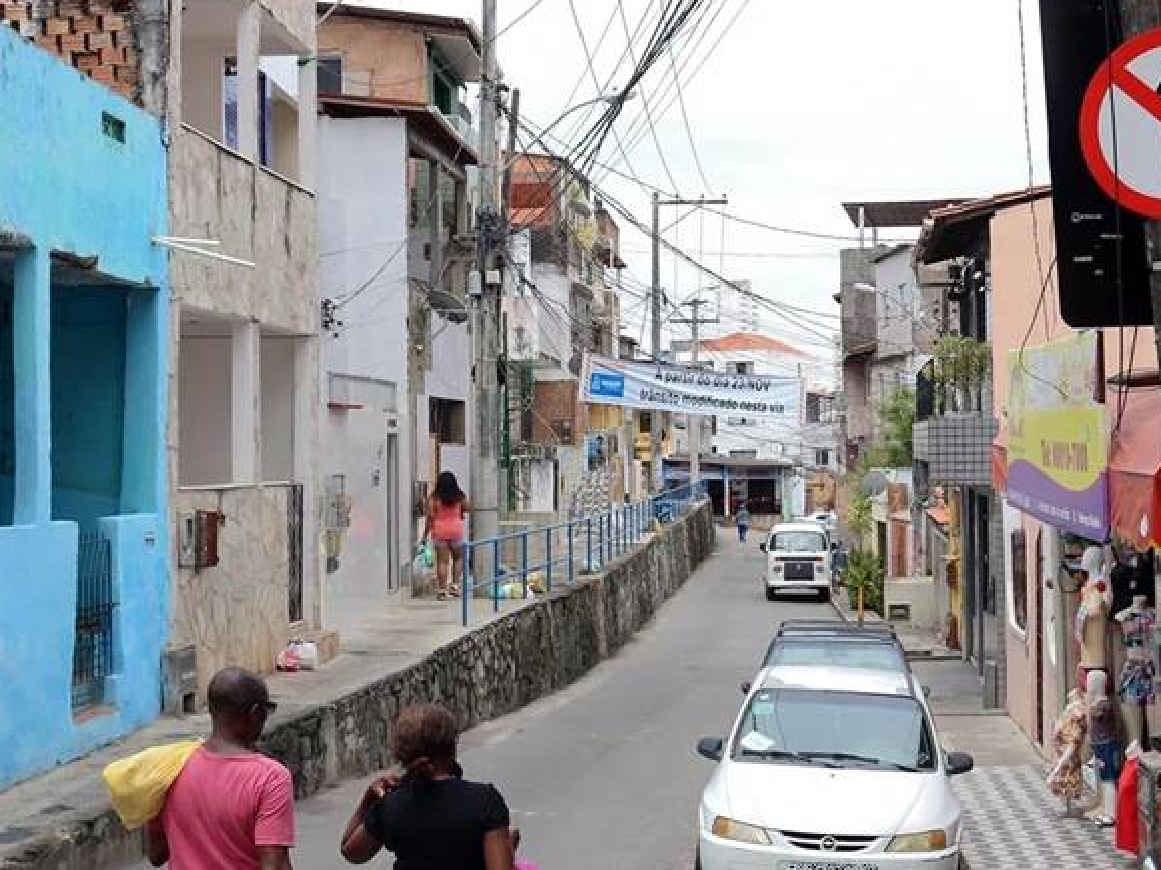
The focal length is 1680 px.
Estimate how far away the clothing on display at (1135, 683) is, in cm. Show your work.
Opposite edges: (1135, 658), (1135, 703)
Actual size ≈ 30.6 cm
Size in pixels = 703 - 658 = 45 px
Distance = focal length · actual size / size in pixels = 1680 · 30.6 / 45 = 1142.4 cm
